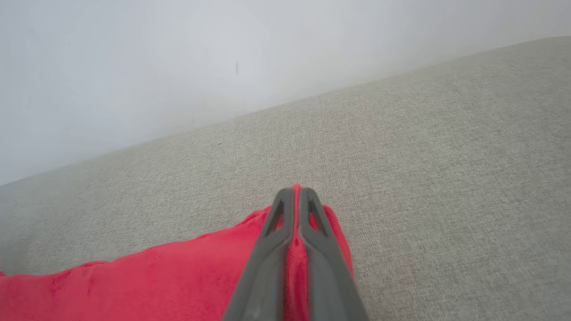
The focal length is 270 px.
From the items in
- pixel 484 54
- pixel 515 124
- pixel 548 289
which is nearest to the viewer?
pixel 548 289

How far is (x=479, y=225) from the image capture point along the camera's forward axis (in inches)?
5.08

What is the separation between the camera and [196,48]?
0.393 meters

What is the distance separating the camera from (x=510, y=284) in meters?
0.106

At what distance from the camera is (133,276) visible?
6.35 inches

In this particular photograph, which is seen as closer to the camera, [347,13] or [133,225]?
[133,225]

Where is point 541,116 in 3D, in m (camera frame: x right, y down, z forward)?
(0.177, -0.032, 0.173)

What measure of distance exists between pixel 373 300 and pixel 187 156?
19.9 centimetres

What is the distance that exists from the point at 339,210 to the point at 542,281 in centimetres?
10.1

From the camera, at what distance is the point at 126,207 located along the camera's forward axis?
0.220m

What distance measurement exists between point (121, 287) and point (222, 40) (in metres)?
0.326

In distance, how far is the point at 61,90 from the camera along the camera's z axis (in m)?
0.439

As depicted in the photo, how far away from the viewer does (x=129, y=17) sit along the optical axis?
1.219 ft

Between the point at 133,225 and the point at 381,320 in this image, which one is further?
the point at 133,225

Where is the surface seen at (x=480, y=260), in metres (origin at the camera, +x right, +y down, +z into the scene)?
(0.093, 0.047, 0.117)

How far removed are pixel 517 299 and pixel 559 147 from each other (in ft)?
0.356

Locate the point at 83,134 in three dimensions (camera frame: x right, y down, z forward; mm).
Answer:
(-348, -44, 492)

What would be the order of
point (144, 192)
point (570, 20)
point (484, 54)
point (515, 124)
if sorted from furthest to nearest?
point (570, 20) → point (484, 54) → point (144, 192) → point (515, 124)

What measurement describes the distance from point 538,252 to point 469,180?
0.051 meters

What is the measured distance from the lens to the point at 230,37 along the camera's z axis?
382 mm

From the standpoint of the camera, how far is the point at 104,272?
0.170 meters

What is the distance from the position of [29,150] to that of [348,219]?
2.049ft

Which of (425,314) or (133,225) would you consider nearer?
(425,314)
